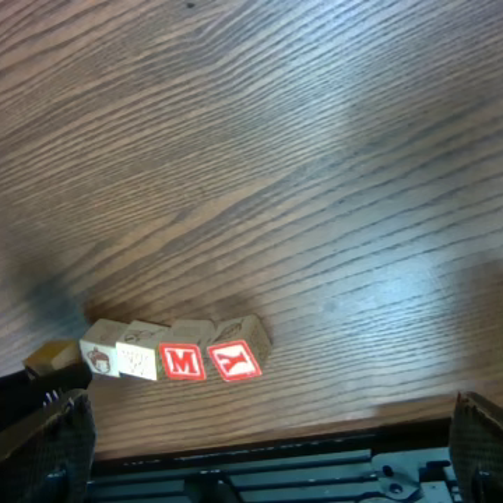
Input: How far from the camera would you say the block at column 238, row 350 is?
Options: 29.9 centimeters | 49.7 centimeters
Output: 29.9 centimeters
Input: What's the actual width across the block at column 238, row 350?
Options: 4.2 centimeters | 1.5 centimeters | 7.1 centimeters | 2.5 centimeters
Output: 4.2 centimeters
